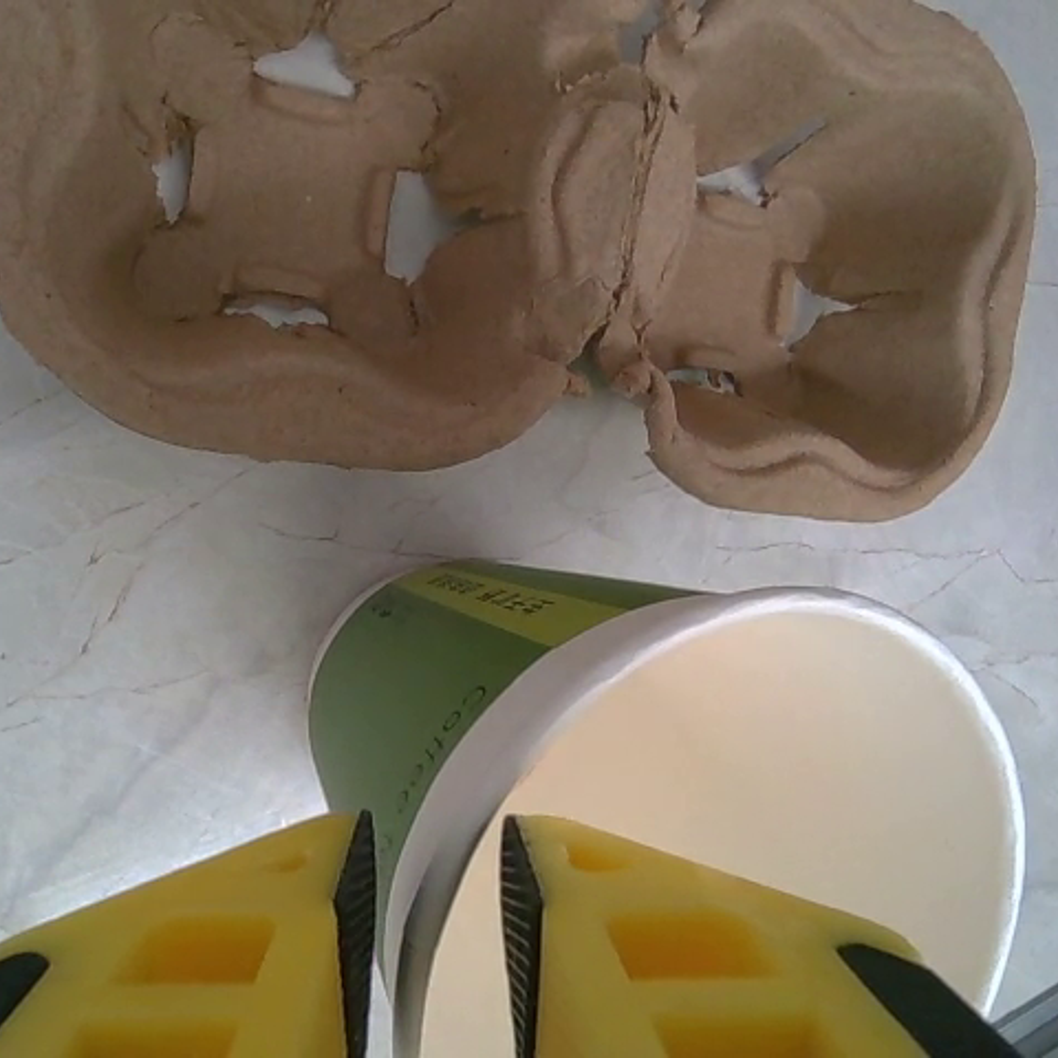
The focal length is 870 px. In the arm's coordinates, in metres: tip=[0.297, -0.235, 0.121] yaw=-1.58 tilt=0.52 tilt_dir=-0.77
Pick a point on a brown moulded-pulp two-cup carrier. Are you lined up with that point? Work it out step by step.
Brown moulded-pulp two-cup carrier: pixel (578, 159)
Where the gripper would land: (438, 859)
Error right in the picture ≈ 0.049 m
Error up in the picture ≈ 0.094 m
Picture right, in the arm's axes = (cos(yaw), sin(yaw)) = (cos(-1.58), sin(-1.58)) = (-0.009, -1.000)
Picture up, in the arm's axes = (-sin(yaw), cos(yaw)) = (1.000, -0.009)
Move = error right × picture right + error up × picture up = 0.049 × (-0.009, -1.000) + 0.094 × (1.000, -0.009) = (0.094, -0.050) m
Goal = tip + move = (0.297, -0.235) + (0.094, -0.050) = (0.391, -0.285) m
Length of the move = √(0.094² + (-0.050)²) = 0.106 m
Lined up (within 0.02 m)? 0.106 ≥ 0.02, so no
